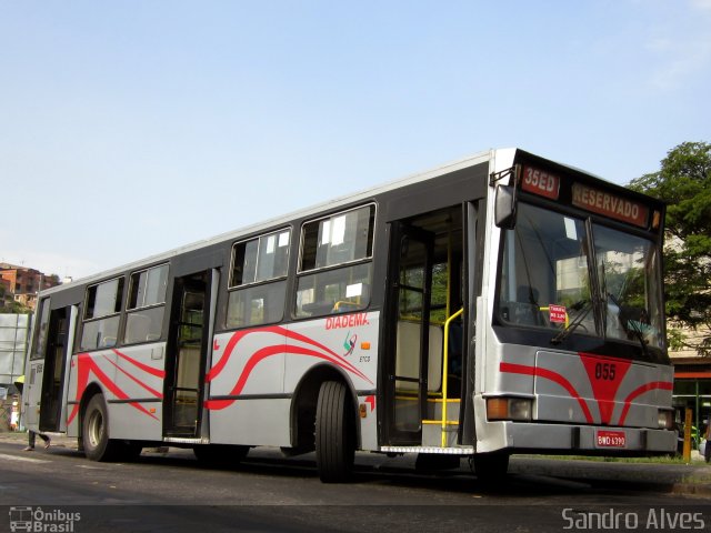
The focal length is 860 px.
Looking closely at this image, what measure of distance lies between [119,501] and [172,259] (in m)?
6.30

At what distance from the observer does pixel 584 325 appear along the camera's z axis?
27.0 feet

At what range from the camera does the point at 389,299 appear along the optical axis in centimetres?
893

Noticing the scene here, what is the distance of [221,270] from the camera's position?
11906mm

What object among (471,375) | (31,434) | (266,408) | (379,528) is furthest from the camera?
(31,434)

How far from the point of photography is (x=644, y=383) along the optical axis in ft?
28.4

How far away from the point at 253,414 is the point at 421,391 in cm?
247

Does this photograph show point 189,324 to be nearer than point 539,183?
No

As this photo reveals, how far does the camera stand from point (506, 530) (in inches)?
236

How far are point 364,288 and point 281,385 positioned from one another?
5.77 ft

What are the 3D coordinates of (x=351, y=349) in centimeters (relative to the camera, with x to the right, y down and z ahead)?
(-4, 89, 917)

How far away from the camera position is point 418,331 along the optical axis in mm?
9273

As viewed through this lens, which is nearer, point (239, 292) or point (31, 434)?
point (239, 292)

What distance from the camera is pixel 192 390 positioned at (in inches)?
499

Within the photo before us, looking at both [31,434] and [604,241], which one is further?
[31,434]

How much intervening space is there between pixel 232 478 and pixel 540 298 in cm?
484

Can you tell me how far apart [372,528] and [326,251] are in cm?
452

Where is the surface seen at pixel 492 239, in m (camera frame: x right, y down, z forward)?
(1.26, -0.25, 7.88)

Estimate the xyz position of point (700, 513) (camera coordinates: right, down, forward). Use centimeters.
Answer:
(291, 209, 724)

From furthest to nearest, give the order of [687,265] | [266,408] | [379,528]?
[687,265]
[266,408]
[379,528]

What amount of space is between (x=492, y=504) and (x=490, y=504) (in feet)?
0.07

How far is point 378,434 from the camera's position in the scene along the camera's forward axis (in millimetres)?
8727

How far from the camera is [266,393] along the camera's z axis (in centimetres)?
1035
